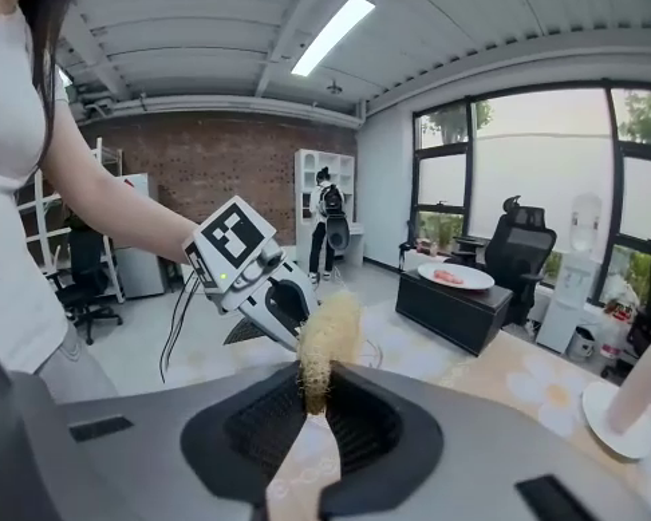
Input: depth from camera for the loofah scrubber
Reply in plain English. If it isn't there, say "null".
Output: The range from the camera to the loofah scrubber is 0.12 m.
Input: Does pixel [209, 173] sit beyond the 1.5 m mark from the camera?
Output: Yes.
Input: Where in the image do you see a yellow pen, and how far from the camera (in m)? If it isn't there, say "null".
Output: null
